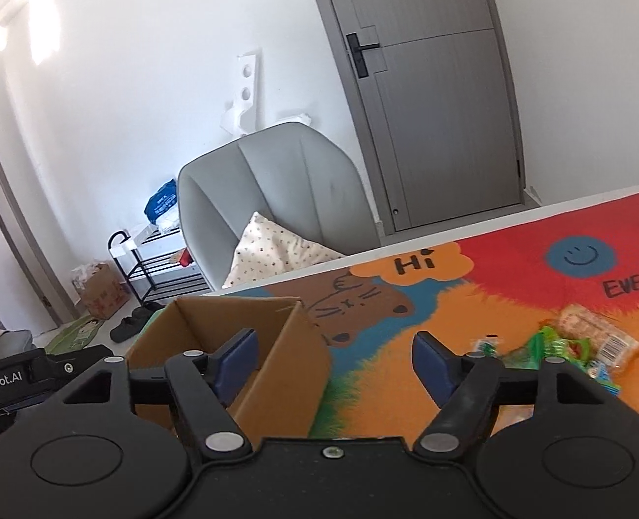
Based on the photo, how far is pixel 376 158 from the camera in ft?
6.020

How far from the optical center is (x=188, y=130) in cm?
183.2

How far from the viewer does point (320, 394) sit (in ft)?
0.969

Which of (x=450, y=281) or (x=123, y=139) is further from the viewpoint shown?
(x=123, y=139)

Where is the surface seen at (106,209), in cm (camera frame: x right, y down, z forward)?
(-141.6, -32.3, 213.0)

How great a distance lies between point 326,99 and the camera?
170.6 centimetres

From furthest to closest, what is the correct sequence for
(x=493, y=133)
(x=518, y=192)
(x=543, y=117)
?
1. (x=518, y=192)
2. (x=493, y=133)
3. (x=543, y=117)

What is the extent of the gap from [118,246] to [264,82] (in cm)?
125.4

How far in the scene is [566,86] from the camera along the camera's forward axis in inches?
41.18

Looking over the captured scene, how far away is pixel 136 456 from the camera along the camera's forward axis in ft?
0.162

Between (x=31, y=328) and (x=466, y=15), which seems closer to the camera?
(x=466, y=15)

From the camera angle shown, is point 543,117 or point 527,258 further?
point 543,117

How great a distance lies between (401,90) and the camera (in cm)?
164.3

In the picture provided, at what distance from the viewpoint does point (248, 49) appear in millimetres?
1595

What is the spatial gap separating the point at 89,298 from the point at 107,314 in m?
0.176

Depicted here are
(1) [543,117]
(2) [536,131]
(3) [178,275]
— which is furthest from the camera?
(3) [178,275]

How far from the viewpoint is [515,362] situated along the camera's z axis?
24.8 cm

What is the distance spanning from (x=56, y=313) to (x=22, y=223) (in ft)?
2.565

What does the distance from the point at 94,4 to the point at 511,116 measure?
2458 millimetres

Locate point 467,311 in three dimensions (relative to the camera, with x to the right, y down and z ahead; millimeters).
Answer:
(155, 55, 362)

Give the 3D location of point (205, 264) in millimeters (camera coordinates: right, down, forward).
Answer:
(-258, 11, 808)

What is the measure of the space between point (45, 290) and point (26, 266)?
0.244 m

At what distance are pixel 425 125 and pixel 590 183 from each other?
892 millimetres
